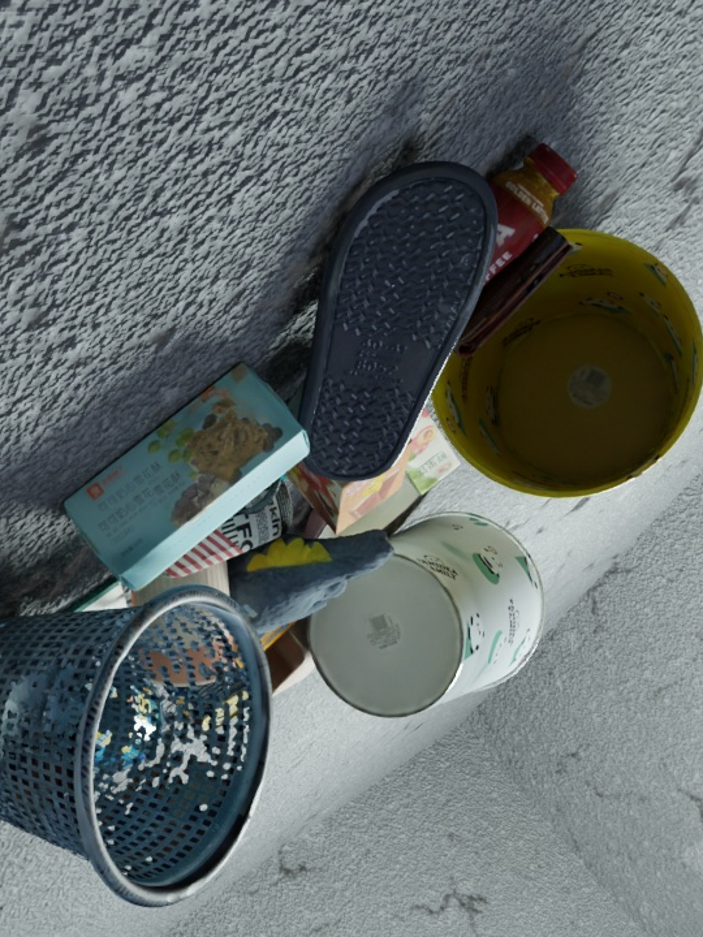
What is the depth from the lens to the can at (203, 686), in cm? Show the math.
Opposite edges: (133, 693), (254, 693)
True span across the view ~ 12.2 cm
Apparent span = 254 - 133 = 121 px
Focal length ~ 1190 px
Depth = focal length * true span / apparent span = 1190 * 12.2 / 121 = 120.0 cm
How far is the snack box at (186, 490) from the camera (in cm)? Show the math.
Opposite edges: (94, 553), (282, 401)
True span across the view ~ 17.9 cm
Apparent span = sqrt((282 - 94)**2 + (553 - 401)**2) = 242 px
Depth = focal length * true span / apparent span = 1190 * 17.9 / 242 = 88.0 cm
